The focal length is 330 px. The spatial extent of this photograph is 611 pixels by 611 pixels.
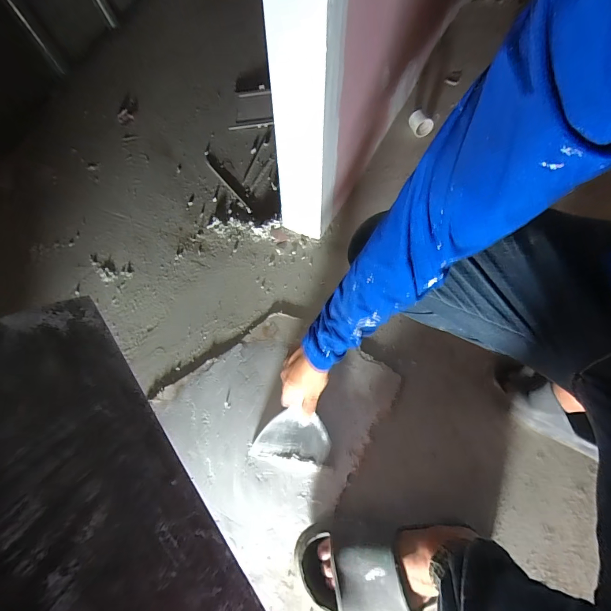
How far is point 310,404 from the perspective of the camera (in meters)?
0.54

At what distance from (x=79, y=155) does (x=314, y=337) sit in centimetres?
113.2

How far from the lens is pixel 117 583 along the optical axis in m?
0.07

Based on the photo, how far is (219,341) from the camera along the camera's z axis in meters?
0.70

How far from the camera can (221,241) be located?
33.54 inches

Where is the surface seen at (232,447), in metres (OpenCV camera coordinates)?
(-0.130, 0.252, 0.581)

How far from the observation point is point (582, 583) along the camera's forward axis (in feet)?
1.59

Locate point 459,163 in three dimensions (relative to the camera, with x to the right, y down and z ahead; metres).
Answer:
(0.123, -0.113, 0.263)

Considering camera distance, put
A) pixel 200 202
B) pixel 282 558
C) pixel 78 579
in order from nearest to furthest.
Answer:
pixel 78 579, pixel 282 558, pixel 200 202

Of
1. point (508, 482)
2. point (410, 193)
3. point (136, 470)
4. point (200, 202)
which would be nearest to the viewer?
point (136, 470)

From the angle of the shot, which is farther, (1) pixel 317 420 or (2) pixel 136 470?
(1) pixel 317 420

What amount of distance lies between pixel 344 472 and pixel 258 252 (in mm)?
527

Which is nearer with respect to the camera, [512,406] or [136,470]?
[136,470]

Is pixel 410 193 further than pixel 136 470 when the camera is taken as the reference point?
Yes

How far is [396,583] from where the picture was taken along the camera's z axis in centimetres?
43.1

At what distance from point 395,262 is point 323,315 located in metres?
0.14

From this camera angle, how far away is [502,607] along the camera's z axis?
9.19 inches

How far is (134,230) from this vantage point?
2.895 ft

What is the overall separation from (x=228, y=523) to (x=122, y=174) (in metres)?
1.00

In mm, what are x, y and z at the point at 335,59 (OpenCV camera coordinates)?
(45, -375, 502)

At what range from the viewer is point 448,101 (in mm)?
1221

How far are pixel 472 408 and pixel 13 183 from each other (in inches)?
53.34

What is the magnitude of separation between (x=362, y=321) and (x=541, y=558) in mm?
479
